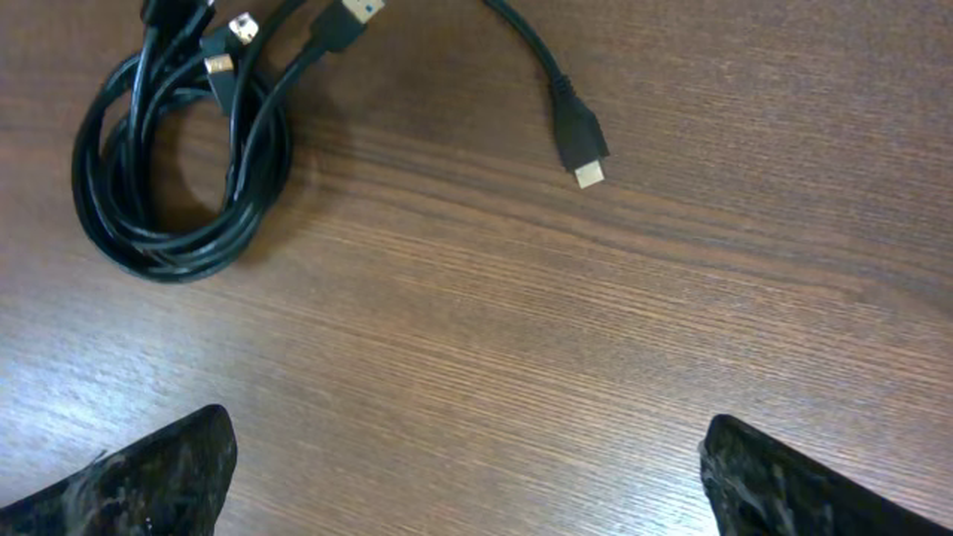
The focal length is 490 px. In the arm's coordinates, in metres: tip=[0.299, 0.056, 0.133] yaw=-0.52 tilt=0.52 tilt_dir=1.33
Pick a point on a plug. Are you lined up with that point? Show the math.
Plug: at (581, 139)
Spot straight below the gripper: (519, 356)
Offset right in the picture ≈ 0.030 m
Offset up in the picture ≈ 0.101 m
Picture right, in the arm's axes = (cos(yaw), sin(yaw)) = (cos(-0.52), sin(-0.52)) = (0.868, -0.497)
Picture up, in the arm's axes = (-sin(yaw), cos(yaw)) = (0.497, 0.868)
Move = offset right · picture right + offset up · picture up = 0.030 · (0.868, -0.497) + 0.101 · (0.497, 0.868) = (0.076, 0.073) m
Target = tip + move = (0.299, 0.056) + (0.076, 0.073) = (0.375, 0.129) m
Length of the move = √(0.076² + 0.073²) = 0.105 m
Lined up (within 0.02 m)? 0.105 ≥ 0.02, so no
